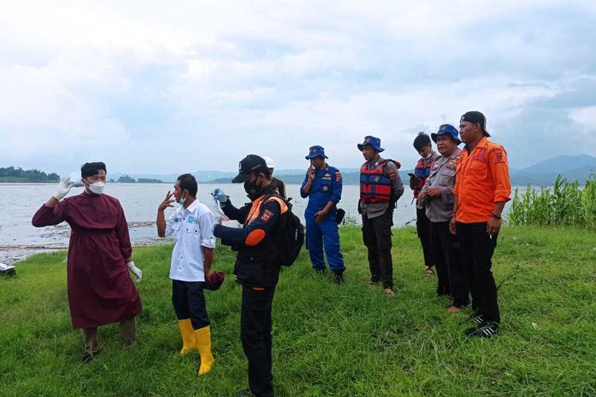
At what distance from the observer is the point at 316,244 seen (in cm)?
597

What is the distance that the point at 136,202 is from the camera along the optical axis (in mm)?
42938

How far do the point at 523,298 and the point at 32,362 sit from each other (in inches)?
209

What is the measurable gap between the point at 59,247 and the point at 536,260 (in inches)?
615

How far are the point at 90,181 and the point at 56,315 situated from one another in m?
2.36

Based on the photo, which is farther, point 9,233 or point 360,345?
point 9,233

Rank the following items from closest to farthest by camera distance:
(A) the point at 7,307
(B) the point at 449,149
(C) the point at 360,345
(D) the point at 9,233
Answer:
1. (C) the point at 360,345
2. (B) the point at 449,149
3. (A) the point at 7,307
4. (D) the point at 9,233

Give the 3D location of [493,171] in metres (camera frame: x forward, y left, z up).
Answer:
(3.58, -1.75, 0.25)

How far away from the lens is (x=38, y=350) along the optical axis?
431 cm

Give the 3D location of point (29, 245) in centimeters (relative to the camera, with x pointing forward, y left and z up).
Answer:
(1577, 1058, -186)

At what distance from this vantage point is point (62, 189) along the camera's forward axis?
385 centimetres

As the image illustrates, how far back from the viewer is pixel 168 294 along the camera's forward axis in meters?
5.79

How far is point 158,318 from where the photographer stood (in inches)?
193

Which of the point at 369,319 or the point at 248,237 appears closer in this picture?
the point at 248,237

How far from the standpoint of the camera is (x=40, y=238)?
18266 millimetres

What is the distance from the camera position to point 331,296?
4.79 m

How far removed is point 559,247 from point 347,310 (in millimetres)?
5123

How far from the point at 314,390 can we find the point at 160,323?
240cm

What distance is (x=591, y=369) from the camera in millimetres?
2951

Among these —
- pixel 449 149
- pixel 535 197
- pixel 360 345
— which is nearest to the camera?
pixel 360 345

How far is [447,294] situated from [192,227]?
3126mm

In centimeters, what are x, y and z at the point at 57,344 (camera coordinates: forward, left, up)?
(441, 265, -162)
